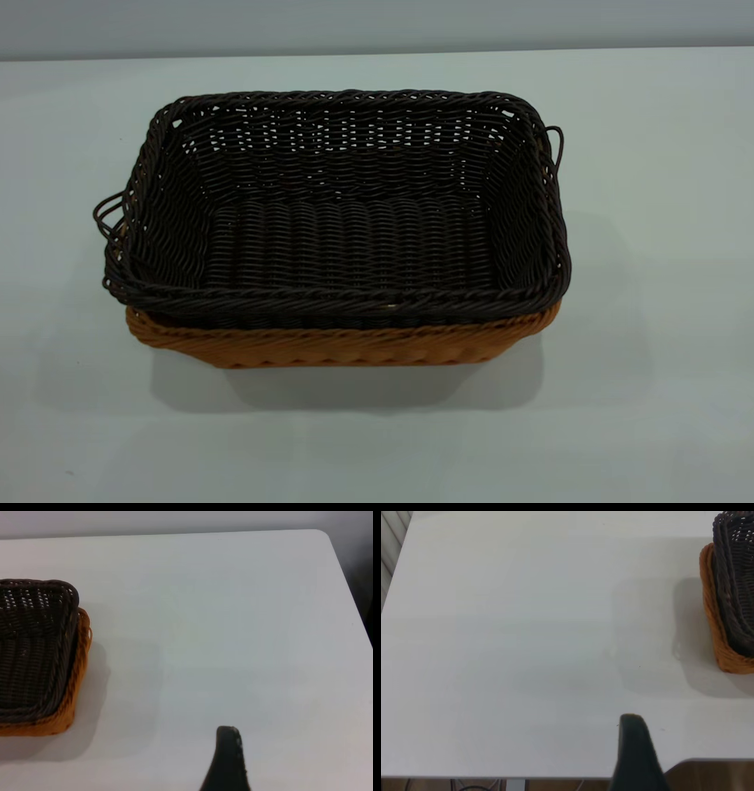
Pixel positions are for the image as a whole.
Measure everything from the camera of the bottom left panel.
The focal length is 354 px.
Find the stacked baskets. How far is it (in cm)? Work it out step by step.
Location: (41, 662)
Endpoints: (46, 580), (46, 735)
Apparent span = 735 - 580 = 155 px
Physical span: about 22.7 cm
Distance = focal length * physical span / apparent span = 354 * 22.7 / 155 = 51.8 cm
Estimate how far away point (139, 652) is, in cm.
57.5
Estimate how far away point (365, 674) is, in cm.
54.6
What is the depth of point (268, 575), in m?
0.667
